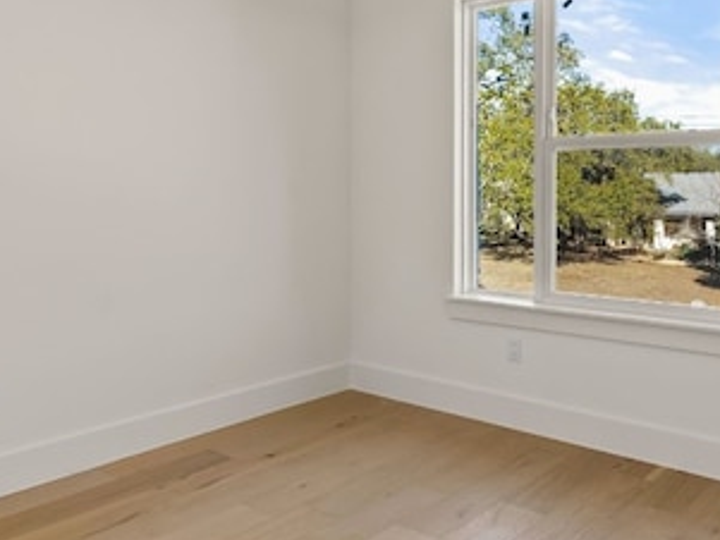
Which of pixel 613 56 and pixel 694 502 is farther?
pixel 613 56

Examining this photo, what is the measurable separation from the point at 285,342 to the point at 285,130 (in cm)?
111

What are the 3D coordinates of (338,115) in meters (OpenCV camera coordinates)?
(-0.11, -0.87, 4.09)

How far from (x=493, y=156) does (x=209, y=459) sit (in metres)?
1.97

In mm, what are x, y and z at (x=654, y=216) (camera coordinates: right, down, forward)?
(1290, -238, 3137)

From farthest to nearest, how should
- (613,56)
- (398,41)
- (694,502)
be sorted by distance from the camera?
1. (398,41)
2. (613,56)
3. (694,502)

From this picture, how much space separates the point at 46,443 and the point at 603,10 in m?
3.01

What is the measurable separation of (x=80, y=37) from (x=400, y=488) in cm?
221

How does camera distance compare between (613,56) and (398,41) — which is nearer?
(613,56)

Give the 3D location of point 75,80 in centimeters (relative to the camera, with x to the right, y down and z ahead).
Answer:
(-114, -77, 299)

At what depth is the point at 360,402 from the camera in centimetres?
401

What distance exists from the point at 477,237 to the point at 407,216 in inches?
15.7

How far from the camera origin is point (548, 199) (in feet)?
11.4

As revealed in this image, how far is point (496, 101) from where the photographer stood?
12.0 feet

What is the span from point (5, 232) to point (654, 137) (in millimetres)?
2659

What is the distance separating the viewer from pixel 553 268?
3.47 metres

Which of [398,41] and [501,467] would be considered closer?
[501,467]

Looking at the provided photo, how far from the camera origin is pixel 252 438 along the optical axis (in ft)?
11.4

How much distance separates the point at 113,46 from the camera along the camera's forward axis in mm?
3096

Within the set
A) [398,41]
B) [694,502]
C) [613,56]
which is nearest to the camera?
[694,502]

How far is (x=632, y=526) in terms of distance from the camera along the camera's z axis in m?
2.54

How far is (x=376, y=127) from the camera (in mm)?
4044

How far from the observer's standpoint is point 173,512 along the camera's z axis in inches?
108
